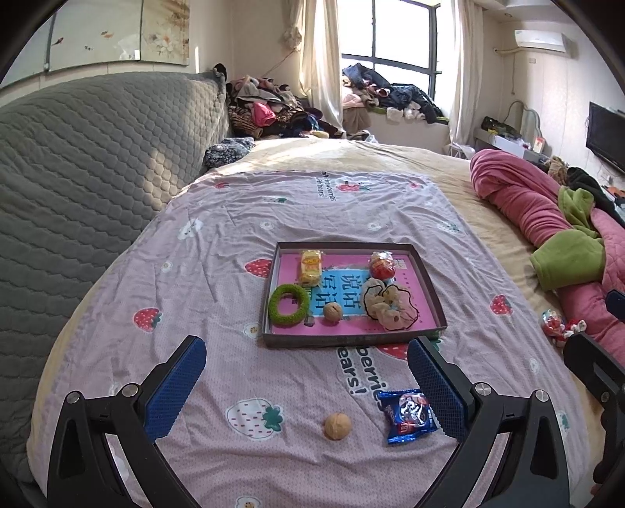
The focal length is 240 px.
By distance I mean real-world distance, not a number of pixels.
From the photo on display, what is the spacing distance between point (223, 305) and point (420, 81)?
377.5 cm

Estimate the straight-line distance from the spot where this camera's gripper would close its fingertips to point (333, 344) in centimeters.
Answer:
25.0

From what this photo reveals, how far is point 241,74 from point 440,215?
2.501 m

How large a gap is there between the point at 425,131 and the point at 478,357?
2938 mm

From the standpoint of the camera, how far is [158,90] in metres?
0.674

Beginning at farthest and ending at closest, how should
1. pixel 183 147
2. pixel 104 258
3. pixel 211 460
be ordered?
pixel 183 147 → pixel 104 258 → pixel 211 460

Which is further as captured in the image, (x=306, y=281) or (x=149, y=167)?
(x=149, y=167)

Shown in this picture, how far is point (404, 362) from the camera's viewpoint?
335 mm

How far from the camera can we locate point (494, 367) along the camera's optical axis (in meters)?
0.293

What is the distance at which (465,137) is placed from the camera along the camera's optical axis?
7.203ft

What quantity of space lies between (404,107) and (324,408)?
3032 mm

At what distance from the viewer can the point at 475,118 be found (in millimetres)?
2084

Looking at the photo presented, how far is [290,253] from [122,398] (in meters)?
0.475

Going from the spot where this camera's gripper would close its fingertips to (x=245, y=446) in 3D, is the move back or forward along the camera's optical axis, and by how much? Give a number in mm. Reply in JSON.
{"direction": "forward", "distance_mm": 105}

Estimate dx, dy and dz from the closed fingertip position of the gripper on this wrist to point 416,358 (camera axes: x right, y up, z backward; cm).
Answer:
(5.2, -0.9, 2.8)

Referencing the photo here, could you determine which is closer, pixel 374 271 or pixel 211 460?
pixel 211 460

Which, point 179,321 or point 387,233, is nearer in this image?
point 179,321

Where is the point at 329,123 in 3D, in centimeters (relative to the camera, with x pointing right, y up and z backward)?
(21.0, 143.3, -208.7)

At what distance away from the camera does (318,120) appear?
192.5cm

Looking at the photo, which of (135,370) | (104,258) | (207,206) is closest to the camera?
(135,370)

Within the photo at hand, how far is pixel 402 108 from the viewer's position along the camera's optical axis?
7.265 ft

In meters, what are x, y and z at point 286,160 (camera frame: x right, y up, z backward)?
(-0.111, 0.531, -1.102)

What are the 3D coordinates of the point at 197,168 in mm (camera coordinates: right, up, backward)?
(-548, 492, -1028)

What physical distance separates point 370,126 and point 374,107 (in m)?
0.244

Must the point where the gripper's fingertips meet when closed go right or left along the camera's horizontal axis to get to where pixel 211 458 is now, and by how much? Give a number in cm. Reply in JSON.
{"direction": "left", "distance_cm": 12.2}

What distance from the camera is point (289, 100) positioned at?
1.665 meters

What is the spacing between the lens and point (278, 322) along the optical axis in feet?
1.260
